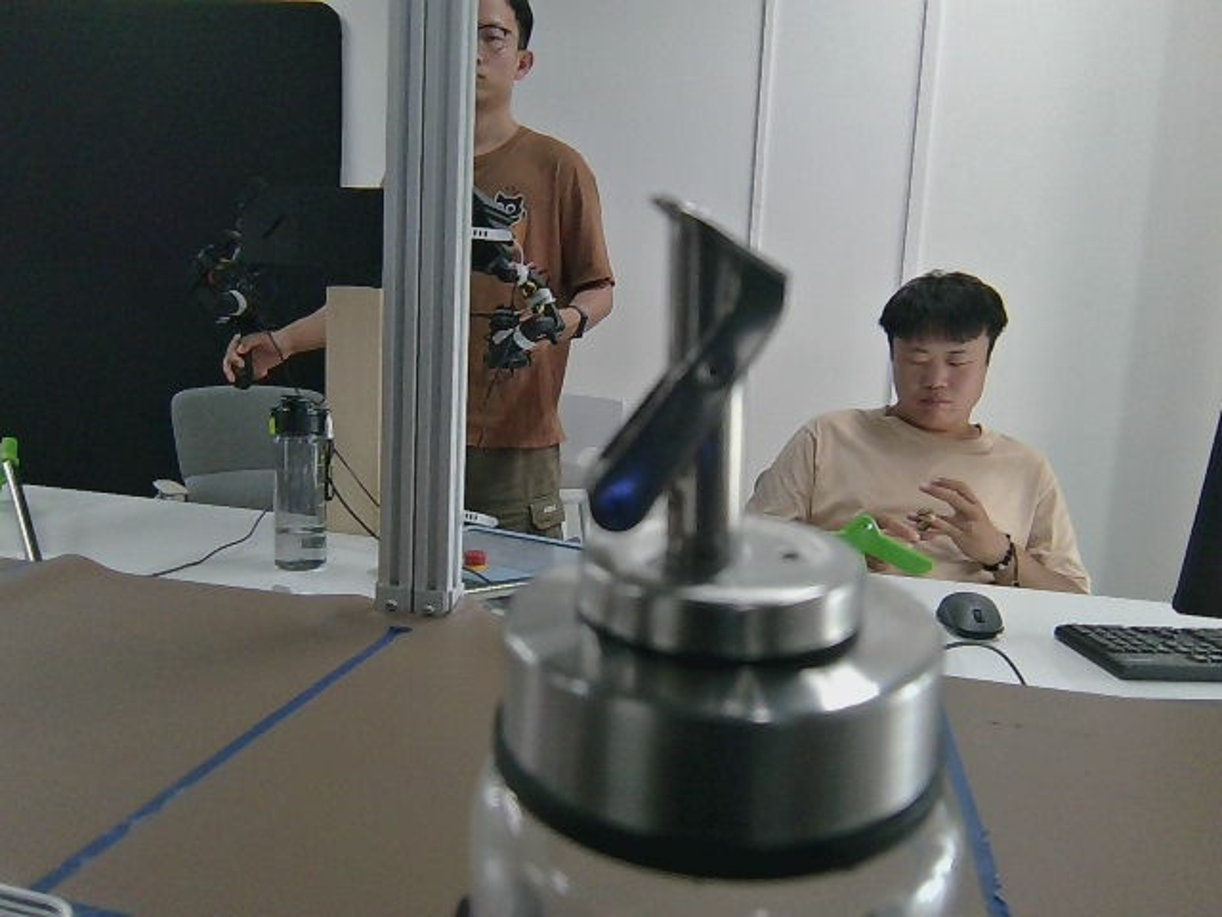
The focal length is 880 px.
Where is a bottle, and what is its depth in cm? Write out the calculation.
Position in the image: (298, 419)
Opposite edges: (300, 396), (300, 570)
Apparent size = 570 - 396 = 174 px
Real size ≈ 23.9 cm
Distance from the camera = focal length × real size / apparent size = 880 × 23.9 / 174 = 120.9 cm
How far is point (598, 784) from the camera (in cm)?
21.3
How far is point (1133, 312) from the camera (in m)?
2.341
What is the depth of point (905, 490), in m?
1.605
